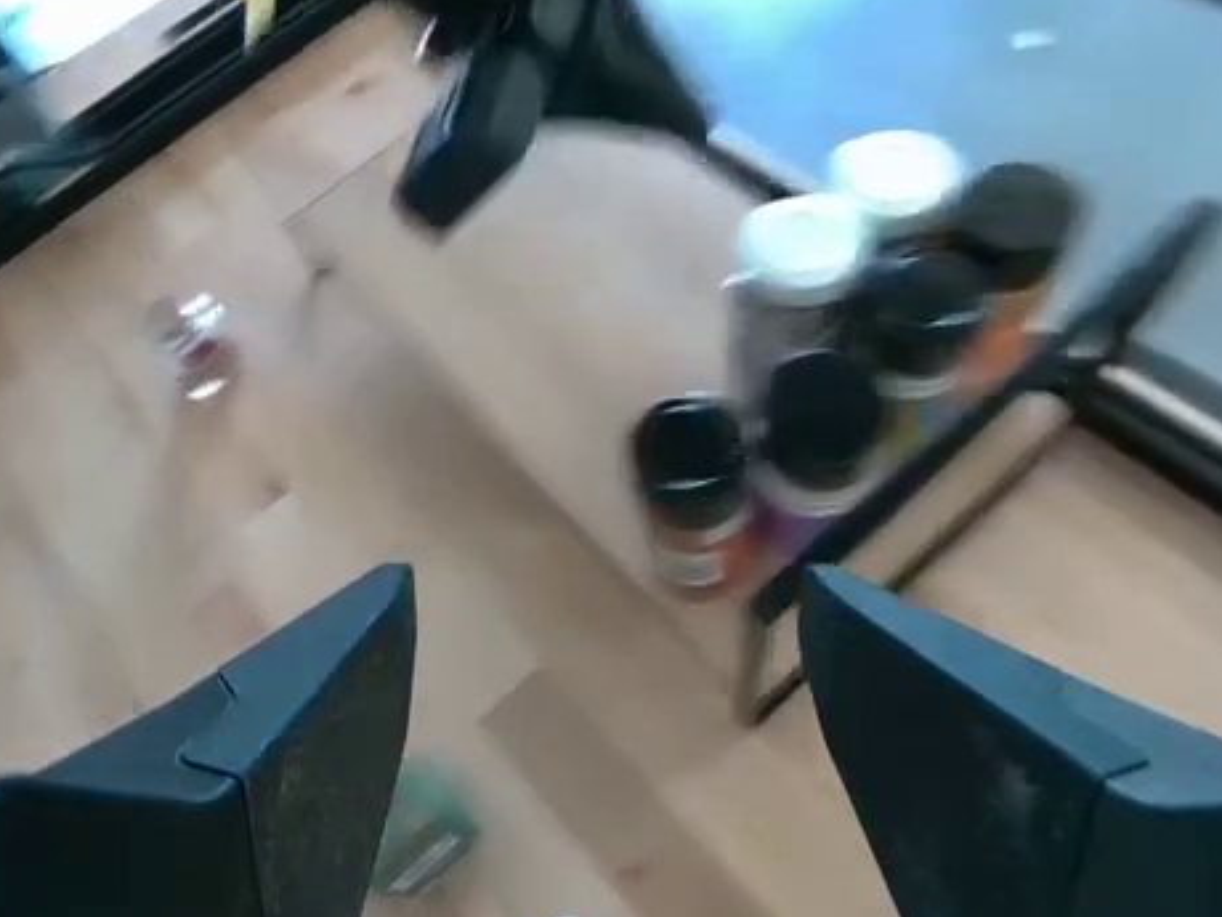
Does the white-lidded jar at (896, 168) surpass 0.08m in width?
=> nope
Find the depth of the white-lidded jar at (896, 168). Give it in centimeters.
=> roughly 33.4cm
